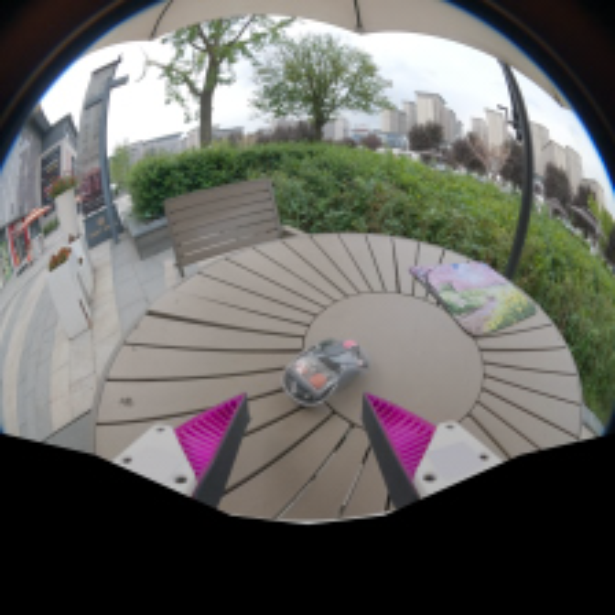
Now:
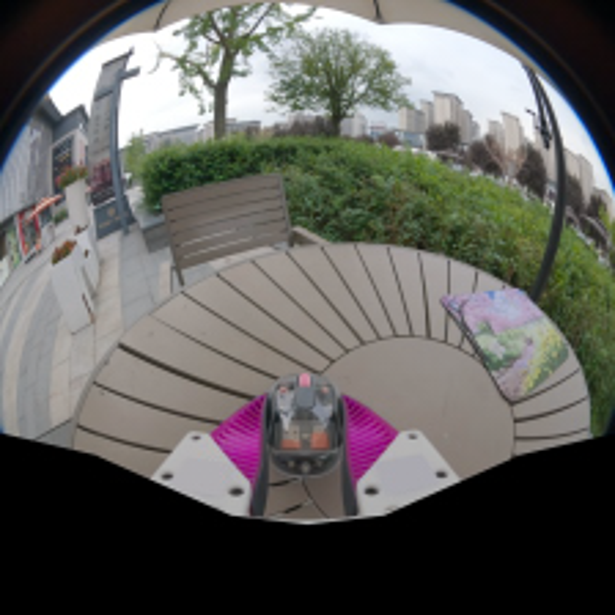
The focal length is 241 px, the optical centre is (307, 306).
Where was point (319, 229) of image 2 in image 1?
[306, 230]
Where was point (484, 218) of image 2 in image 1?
[461, 212]
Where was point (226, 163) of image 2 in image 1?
[213, 170]
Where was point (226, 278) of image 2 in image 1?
[234, 260]
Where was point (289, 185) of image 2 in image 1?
[275, 190]
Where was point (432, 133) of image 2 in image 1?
[415, 133]
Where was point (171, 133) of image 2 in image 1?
[155, 141]
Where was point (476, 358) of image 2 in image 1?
[439, 306]
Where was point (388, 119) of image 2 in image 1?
[370, 122]
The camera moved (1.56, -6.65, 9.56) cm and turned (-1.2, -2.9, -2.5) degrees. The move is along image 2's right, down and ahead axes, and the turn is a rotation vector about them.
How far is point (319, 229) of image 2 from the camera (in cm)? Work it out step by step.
Match in image 1: (306, 230)
Lens distortion: small
Corrected for the turn = (306, 230) rotated by (1.2, 2.9, 2.5) degrees = (322, 225)
Parallax in y = 225 - 229 = -4 px, too small to triangulate
Depth ~ 231.2 cm
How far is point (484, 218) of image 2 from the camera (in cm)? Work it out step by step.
Match in image 1: (461, 212)
Lens distortion: too large to triangulate
Depth ~ 116.9 cm
